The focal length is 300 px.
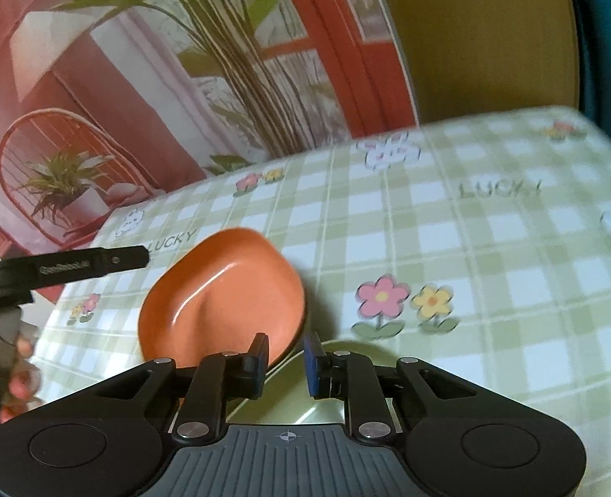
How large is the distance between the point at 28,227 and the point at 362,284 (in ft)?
2.962

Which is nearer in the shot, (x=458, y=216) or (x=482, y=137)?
(x=458, y=216)

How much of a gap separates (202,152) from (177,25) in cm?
24.6

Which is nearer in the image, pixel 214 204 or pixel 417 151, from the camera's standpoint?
pixel 417 151

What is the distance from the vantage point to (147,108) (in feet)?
1.450

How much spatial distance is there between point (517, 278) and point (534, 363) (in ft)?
0.230

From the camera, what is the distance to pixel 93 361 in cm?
30.1

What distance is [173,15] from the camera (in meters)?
0.315

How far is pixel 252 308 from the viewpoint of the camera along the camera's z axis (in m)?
0.254

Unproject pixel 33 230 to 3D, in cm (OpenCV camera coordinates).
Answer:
(-76.4, -6.5, 62.2)

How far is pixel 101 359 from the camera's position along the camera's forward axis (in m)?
0.299

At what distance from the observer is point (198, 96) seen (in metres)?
0.432

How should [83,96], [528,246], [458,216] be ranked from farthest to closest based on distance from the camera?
[83,96], [458,216], [528,246]

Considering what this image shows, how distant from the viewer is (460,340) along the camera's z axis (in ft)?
0.617

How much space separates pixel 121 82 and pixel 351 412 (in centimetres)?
54.9

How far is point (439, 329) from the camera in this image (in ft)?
0.656

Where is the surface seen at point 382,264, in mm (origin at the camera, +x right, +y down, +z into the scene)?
(65, 13, 257)

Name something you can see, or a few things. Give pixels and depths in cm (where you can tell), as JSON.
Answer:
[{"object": "pale green plate", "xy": [323, 408]}, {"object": "orange dish", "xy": [224, 296], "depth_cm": 27.3}, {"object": "checked tablecloth", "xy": [484, 267], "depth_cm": 21.7}]
